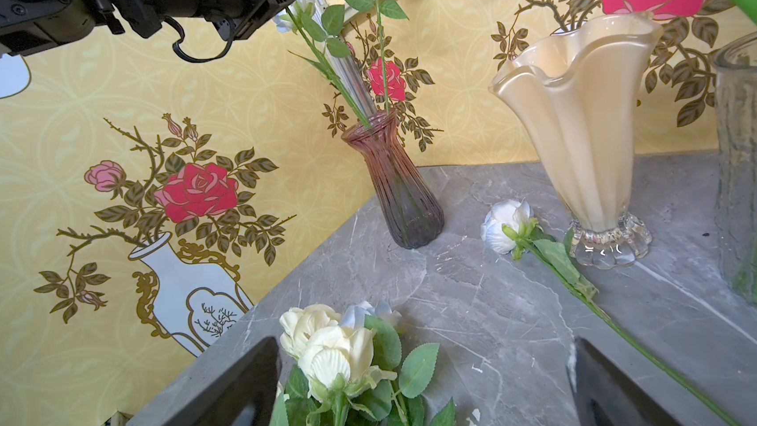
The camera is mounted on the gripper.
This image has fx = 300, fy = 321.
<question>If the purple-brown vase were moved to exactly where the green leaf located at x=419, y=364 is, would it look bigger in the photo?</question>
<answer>Yes.</answer>
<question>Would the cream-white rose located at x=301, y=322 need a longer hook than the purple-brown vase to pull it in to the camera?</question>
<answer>No.</answer>
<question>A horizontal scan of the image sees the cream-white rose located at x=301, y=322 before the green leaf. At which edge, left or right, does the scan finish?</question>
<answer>Right.</answer>
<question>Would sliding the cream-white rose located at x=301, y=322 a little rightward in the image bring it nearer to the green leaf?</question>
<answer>Yes.</answer>
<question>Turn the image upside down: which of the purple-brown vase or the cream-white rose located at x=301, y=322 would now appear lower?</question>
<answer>The purple-brown vase.</answer>
